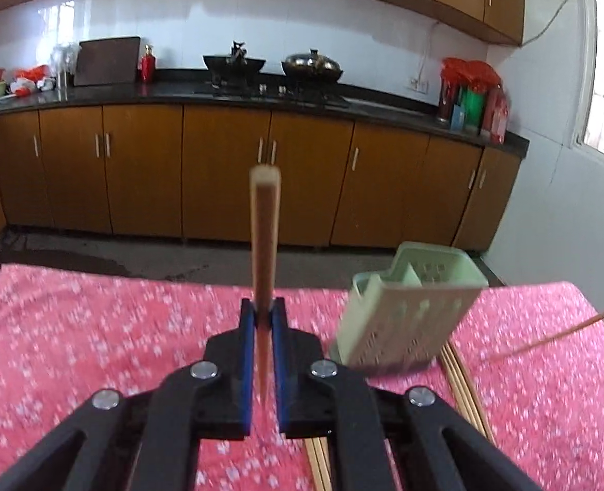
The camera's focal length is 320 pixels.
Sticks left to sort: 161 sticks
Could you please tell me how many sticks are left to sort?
161 sticks

Is the pink flowered cloth @ 83,359 set back farther from the camera than the point at 3,237? True or false?
false

Tell me the distance between the pink flowered cloth @ 83,359 and the pale green perforated utensil holder @ 405,312.
Measured point to point, the pink flowered cloth @ 83,359 and the pale green perforated utensil holder @ 405,312 are 1.1 feet apart.

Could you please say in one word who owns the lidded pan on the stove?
Unknown

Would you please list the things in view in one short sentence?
There are wooden sticks, a pale green holder, a pink flowered cloth, brown cabinets, a dark counter, pans on a stove and some bottles and containers.

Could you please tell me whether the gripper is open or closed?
Closed on a wooden stick

